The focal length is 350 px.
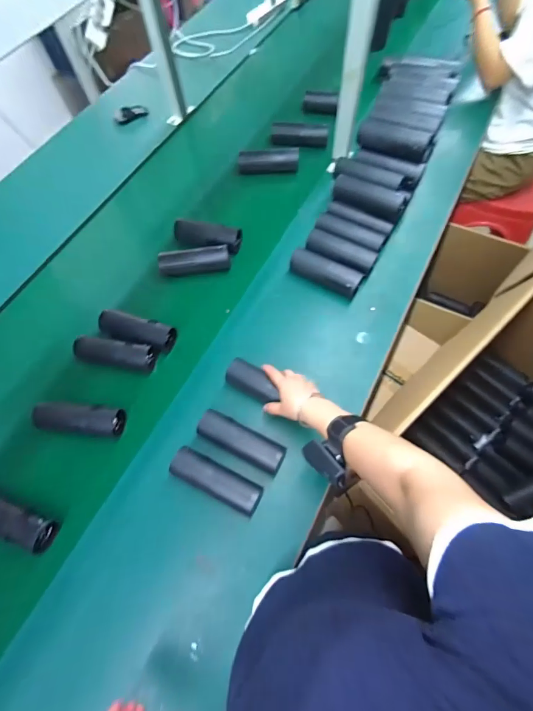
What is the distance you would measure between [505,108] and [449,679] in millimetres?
1438

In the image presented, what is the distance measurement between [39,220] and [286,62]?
1231mm

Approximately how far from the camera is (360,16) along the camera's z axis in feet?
2.262

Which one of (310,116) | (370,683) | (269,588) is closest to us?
(370,683)

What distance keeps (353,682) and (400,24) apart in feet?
6.379

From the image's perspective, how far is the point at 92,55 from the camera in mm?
1586

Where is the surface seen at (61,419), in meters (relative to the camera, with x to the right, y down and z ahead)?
(-0.378, 0.117, 0.643)

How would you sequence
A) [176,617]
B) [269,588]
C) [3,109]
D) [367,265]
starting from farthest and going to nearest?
[3,109]
[367,265]
[176,617]
[269,588]

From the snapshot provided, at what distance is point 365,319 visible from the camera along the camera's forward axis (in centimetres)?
77.1

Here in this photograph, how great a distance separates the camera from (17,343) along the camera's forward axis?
0.917 metres

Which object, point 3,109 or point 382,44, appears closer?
point 382,44

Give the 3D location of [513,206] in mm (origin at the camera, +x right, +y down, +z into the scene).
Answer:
(916, -553, 1290)

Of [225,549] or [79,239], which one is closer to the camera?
[225,549]

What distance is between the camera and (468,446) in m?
0.948

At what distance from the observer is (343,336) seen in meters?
0.771

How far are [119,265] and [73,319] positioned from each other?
0.861 feet

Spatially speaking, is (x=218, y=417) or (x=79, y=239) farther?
(x=79, y=239)

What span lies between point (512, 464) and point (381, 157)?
0.841 meters

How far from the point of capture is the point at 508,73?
3.343 ft

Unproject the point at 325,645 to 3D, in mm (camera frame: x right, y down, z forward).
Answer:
(39, 189, 227)

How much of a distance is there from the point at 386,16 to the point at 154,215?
105.4 cm

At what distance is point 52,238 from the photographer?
1.429m

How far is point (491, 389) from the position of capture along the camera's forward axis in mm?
1003
